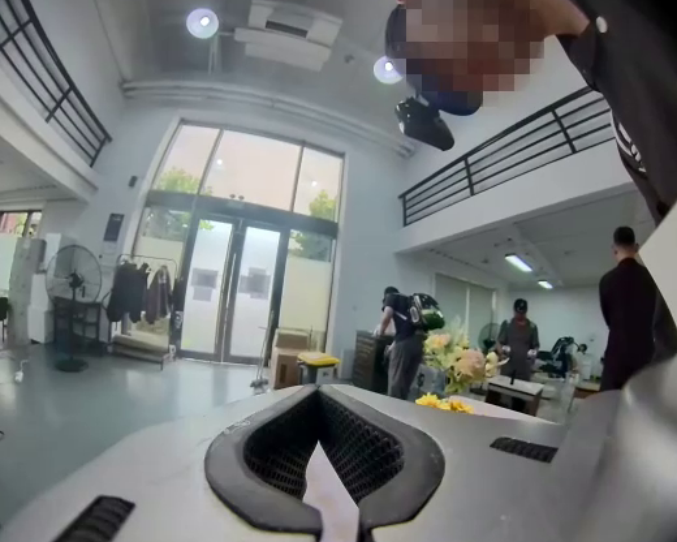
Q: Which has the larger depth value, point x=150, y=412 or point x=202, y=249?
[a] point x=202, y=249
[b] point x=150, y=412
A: [a] point x=202, y=249
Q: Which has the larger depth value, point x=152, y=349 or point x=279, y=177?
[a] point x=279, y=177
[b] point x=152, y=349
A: [a] point x=279, y=177
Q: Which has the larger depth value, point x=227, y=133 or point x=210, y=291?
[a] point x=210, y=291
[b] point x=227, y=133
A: [b] point x=227, y=133
